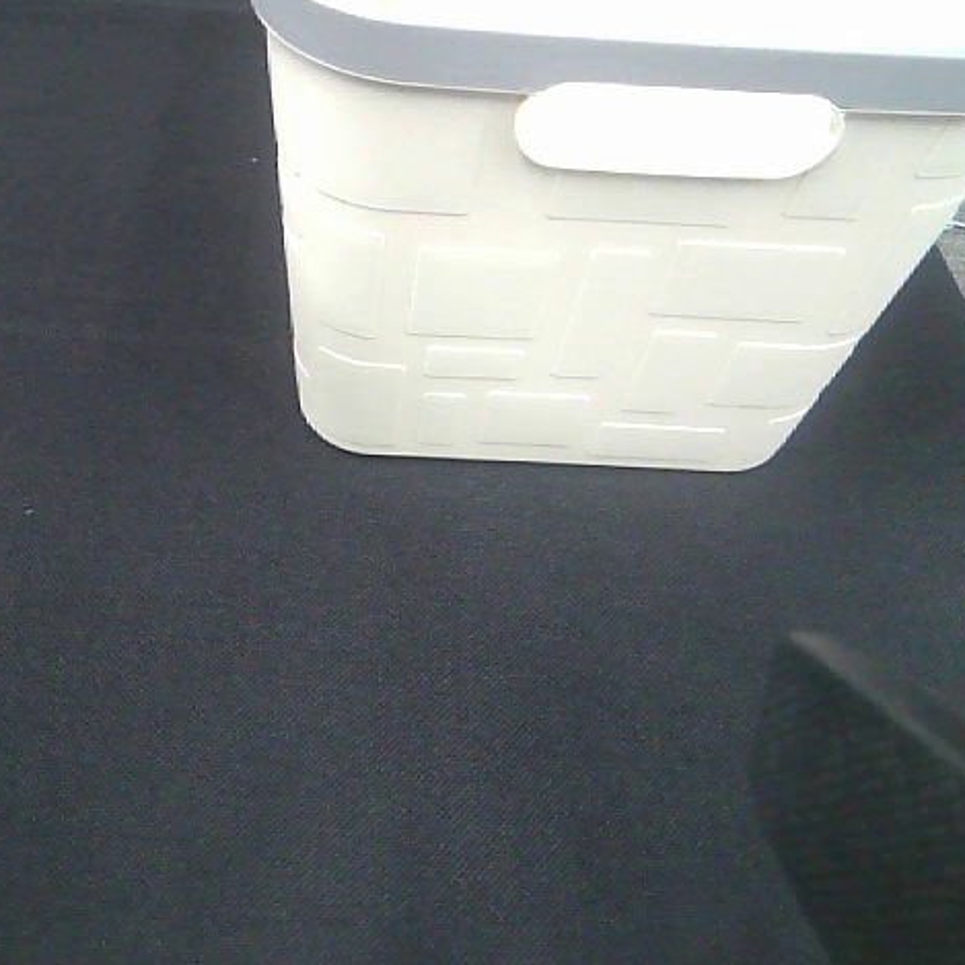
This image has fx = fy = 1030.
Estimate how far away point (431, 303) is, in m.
0.346
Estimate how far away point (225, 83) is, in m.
0.569
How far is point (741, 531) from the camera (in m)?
0.404
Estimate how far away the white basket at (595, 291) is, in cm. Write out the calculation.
Actual size ~ 20.4 cm
Edge pixels: (284, 226), (945, 226)
Size in pixels = 945 - 284 = 661 px
Distance from the camera = focal length * actual size / size in pixels = 1030 * 20.4 / 661 = 31.8 cm
